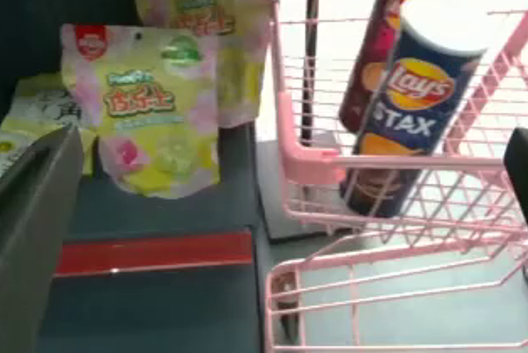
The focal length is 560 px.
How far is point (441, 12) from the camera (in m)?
0.40
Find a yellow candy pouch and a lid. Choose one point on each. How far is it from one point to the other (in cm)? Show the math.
Yellow candy pouch: at (140, 80), depth ≈ 58.6 cm
Lid: at (444, 21), depth ≈ 39.7 cm
Gap in the image plane ≈ 25.4 cm
Depth gap = 58.6 − 39.7 = 18.9 cm
Distance = √(gap in the image plane² + depth gap²) = √(25.4² + 18.9²) = 31.7 cm
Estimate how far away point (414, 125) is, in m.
0.44
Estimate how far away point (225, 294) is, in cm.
101.6
